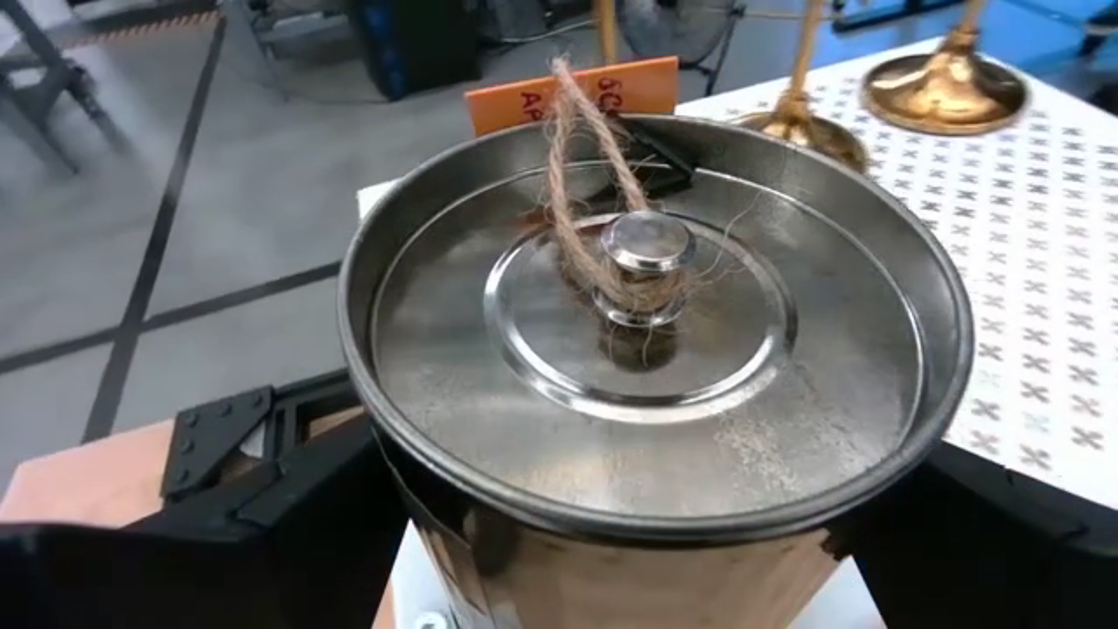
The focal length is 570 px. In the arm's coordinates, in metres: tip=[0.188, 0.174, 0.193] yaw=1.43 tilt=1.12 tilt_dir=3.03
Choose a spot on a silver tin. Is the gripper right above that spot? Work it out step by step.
Silver tin: pixel (650, 357)
Spot straight below the gripper: (616, 419)
Offset right in the picture ≈ 0.005 m
Offset up in the picture ≈ -0.004 m
Picture right, in the arm's axes = (cos(yaw), sin(yaw)) = (cos(1.43), sin(1.43)) = (0.140, 0.990)
Picture up, in the arm's axes = (-sin(yaw), cos(yaw)) = (-0.990, 0.140)
Move = offset right · picture right + offset up · picture up = 0.005 · (0.140, 0.990) + (-0.004) · (-0.990, 0.140) = (0.005, 0.004) m
New position = tip + move = (0.188, 0.174) + (0.005, 0.004) = (0.193, 0.178) m
Distance to move = √(0.005² + 0.004²) = 0.006 m
Lined up (within 0.02 m)? 0.006 < 0.02, so yes
